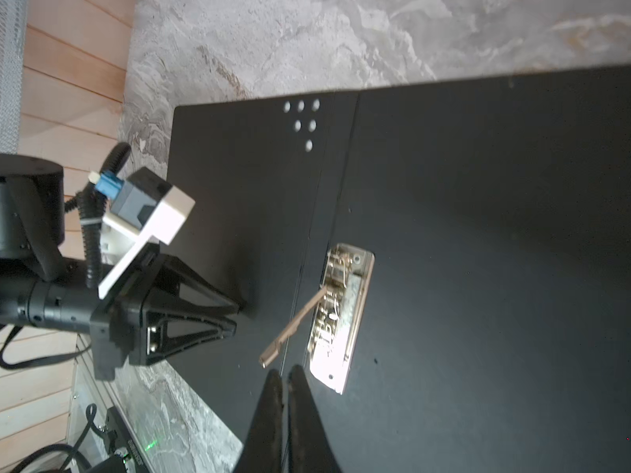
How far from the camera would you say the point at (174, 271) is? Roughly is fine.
9 inches
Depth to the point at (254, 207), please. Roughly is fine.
10 inches
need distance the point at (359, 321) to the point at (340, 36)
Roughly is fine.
8 inches
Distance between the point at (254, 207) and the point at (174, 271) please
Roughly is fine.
4 inches
